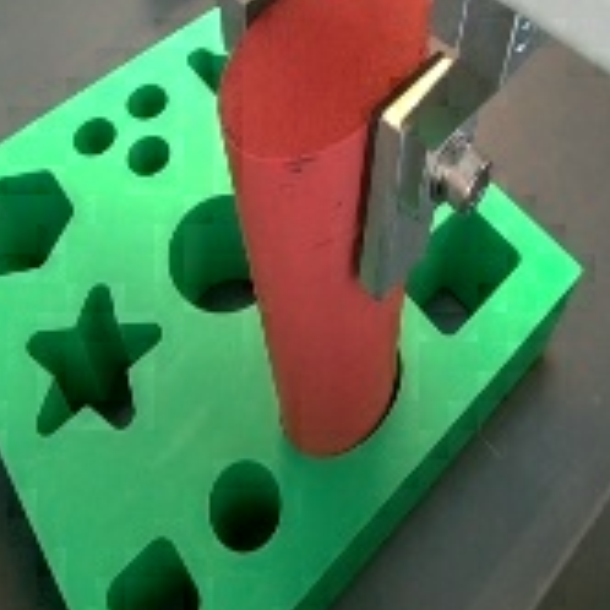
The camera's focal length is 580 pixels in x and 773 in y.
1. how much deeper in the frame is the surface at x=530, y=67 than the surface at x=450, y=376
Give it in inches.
6.5
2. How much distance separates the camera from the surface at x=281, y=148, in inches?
4.3
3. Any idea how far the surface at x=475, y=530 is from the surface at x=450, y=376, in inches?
2.4
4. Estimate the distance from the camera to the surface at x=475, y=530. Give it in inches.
10.0
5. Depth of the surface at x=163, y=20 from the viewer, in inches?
16.7
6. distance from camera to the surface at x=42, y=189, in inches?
11.5
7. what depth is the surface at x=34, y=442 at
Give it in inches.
8.6
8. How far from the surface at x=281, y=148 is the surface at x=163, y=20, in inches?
14.1
